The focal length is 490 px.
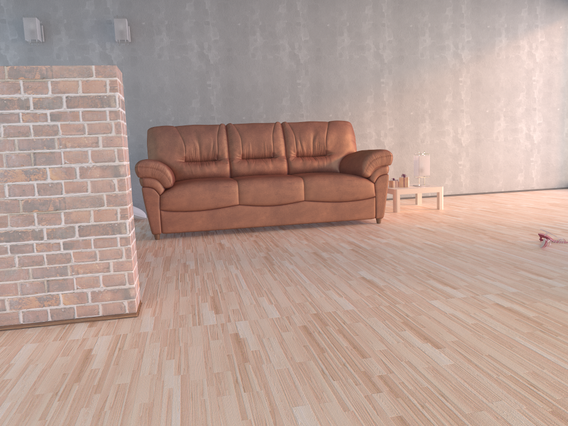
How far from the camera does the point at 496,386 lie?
1.40 meters

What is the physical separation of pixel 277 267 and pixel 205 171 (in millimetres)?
1915

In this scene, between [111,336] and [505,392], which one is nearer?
[505,392]

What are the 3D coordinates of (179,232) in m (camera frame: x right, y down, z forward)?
(-0.85, 0.16, 4.02)

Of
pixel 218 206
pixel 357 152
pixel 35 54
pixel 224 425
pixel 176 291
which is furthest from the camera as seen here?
pixel 35 54

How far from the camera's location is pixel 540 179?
6617 mm

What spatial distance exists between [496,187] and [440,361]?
5.50m

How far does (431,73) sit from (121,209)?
5083mm

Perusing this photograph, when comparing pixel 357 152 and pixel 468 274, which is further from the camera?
pixel 357 152

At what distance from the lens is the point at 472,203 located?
5.55m

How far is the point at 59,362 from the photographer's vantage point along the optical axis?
1.69m

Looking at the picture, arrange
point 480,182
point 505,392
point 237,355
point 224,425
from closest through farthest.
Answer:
1. point 224,425
2. point 505,392
3. point 237,355
4. point 480,182

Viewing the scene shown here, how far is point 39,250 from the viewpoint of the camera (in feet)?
6.62

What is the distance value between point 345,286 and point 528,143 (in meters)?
5.17

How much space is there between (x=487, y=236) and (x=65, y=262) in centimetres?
287

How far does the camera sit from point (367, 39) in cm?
591

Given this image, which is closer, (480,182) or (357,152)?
(357,152)

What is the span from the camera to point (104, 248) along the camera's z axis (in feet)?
6.78

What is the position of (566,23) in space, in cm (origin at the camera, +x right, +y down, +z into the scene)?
(368, -248, 642)

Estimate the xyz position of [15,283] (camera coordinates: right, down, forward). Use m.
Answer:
(-1.10, 0.29, 2.01)

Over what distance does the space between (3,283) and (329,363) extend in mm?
1368

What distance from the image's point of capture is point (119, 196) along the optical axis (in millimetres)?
2053

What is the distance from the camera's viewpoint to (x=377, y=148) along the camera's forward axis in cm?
610
